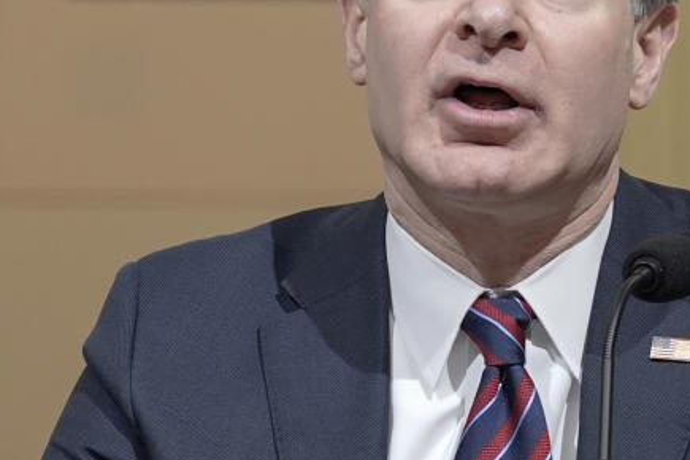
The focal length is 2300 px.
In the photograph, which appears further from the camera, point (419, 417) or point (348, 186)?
point (348, 186)

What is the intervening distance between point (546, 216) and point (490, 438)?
272 millimetres

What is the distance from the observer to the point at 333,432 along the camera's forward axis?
2302 millimetres

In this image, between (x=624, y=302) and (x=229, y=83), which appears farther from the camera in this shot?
(x=229, y=83)

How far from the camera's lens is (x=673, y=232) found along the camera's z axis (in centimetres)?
227

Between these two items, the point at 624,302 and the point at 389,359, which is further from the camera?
the point at 389,359

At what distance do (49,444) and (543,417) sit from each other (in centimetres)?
51

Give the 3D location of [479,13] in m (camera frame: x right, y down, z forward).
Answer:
(0.13, -0.21, 2.26)

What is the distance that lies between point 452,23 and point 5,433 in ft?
14.2

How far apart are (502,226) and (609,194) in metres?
0.16

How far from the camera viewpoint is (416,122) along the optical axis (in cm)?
232

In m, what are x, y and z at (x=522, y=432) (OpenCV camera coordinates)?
(0.18, 0.20, 2.26)

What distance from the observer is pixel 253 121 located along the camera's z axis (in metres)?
6.60

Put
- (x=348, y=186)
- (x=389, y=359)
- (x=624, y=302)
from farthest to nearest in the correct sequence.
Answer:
1. (x=348, y=186)
2. (x=389, y=359)
3. (x=624, y=302)

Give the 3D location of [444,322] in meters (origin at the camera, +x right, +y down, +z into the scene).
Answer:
(0.10, 0.10, 2.39)

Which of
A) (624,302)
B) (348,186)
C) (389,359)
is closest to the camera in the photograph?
(624,302)

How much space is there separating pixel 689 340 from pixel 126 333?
0.58 metres

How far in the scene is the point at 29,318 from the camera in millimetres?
6522

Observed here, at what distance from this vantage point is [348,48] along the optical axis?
2.61m

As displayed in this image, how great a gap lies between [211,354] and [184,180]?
4.19 meters

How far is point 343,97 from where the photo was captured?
6.58 meters

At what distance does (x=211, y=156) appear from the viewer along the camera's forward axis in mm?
6569

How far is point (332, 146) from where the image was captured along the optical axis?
6546 mm
